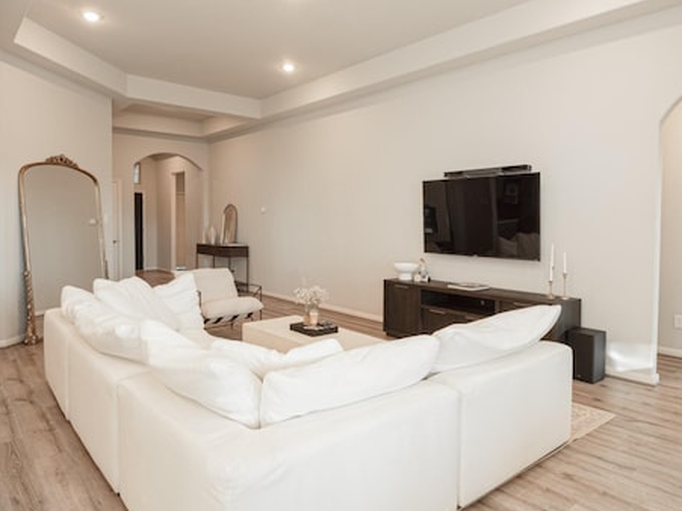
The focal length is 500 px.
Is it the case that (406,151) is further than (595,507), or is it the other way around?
(406,151)

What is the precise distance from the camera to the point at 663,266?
4.80 m

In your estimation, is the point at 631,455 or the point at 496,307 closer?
the point at 631,455

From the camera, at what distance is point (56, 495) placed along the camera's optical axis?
2.42 m

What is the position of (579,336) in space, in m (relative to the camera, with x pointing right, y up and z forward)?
(1.93, -0.65, 4.00)

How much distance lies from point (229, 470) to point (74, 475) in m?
1.61

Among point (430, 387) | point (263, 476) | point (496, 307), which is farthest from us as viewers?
point (496, 307)

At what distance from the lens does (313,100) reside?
6640mm

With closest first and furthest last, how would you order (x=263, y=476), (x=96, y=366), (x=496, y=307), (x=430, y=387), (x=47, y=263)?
(x=263, y=476), (x=430, y=387), (x=96, y=366), (x=496, y=307), (x=47, y=263)

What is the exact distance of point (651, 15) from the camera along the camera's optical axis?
12.2 ft

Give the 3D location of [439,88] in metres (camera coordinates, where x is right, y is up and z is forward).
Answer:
(1.07, 1.82, 5.34)

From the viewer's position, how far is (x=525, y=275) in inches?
185

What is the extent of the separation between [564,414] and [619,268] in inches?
71.8

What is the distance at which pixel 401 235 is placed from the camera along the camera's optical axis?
5.95 m

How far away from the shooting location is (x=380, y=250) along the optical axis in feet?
20.5

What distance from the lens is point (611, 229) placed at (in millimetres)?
4065

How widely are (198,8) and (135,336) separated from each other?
332 cm

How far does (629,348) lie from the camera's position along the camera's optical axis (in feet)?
13.2

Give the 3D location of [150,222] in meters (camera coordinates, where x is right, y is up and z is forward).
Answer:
(-4.49, 0.79, 12.03)

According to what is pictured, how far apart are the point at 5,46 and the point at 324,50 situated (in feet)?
9.96

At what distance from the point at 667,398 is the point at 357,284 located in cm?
373

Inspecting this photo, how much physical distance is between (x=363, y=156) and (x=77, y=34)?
335 centimetres
